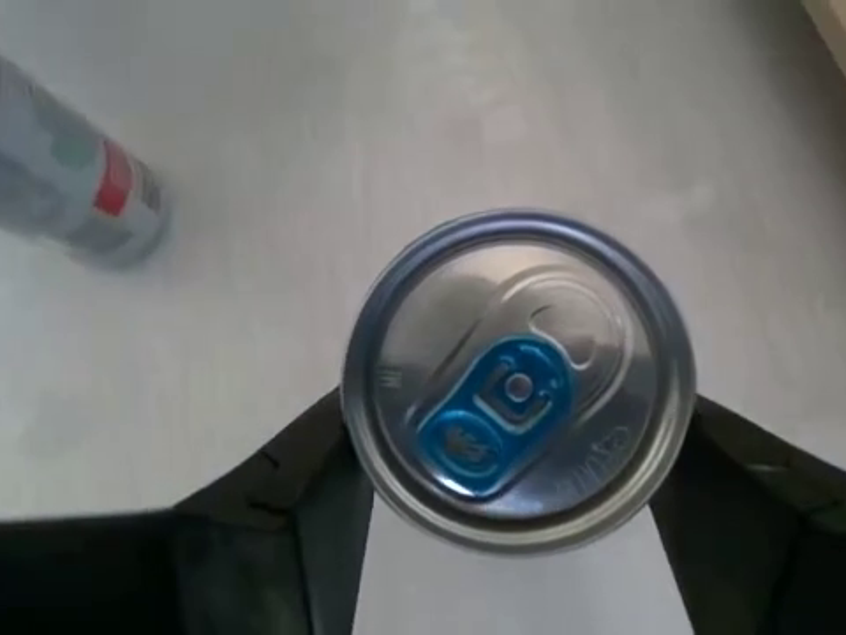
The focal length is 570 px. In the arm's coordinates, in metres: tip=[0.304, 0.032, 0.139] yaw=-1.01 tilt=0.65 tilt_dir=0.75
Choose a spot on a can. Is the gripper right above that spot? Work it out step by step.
Can: at (519, 394)
Spot straight below the gripper: (509, 412)
Error right in the picture ≈ 0.003 m
Error up in the picture ≈ -0.002 m
Picture right, in the arm's axes = (cos(yaw), sin(yaw)) = (cos(-1.01), sin(-1.01)) = (0.532, -0.847)
Picture up, in the arm's axes = (-sin(yaw), cos(yaw)) = (0.847, 0.532)
Move = error right × picture right + error up × picture up = 0.003 × (0.532, -0.847) + (-0.002) × (0.847, 0.532) = (0.000, -0.004) m
New position = tip + move = (0.304, 0.032) + (0.000, -0.004) = (0.304, 0.028) m
Length of the move = √(0.000² + (-0.004)²) = 0.004 m
Lined up (within 0.02 m)? 0.004 < 0.02, so yes
